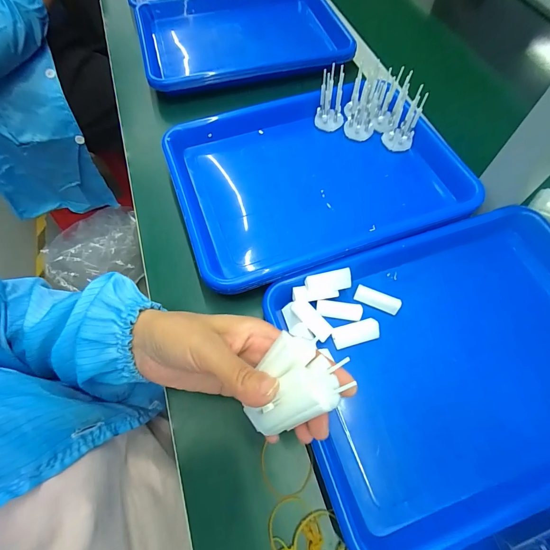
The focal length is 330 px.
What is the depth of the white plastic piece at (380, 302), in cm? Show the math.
Opposite edges: (355, 291), (399, 308)
Real size: about 5.0 cm
Size in the image = sqrt((399 - 355)^2 + (308 - 291)^2) = 47 px
Distance from the camera = focal length * real size / size in the image = 330 * 5.0 / 47 = 35.1 cm
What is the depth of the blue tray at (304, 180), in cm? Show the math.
Opposite edges: (195, 259), (476, 176)
Real size: about 36.2 cm
Size in the image = sqrt((476 - 195)^2 + (259 - 176)^2) = 293 px
Distance from the camera = focal length * real size / size in the image = 330 * 36.2 / 293 = 40.8 cm
